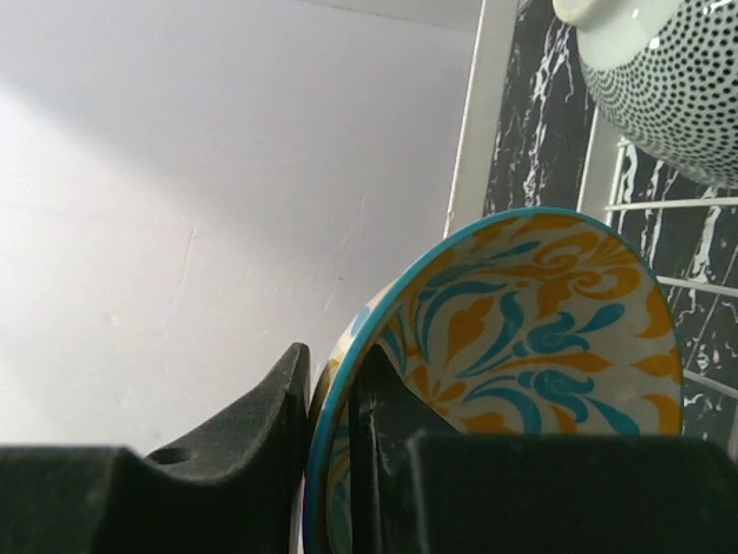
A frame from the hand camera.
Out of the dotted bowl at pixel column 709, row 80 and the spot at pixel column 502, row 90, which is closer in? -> dotted bowl at pixel column 709, row 80
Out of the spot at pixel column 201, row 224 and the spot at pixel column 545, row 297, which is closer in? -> spot at pixel column 545, row 297
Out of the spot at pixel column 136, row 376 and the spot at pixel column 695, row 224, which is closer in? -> spot at pixel column 695, row 224
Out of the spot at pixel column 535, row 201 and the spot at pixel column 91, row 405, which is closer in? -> spot at pixel column 535, row 201
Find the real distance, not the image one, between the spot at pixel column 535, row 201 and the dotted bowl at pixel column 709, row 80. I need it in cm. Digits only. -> 30.3
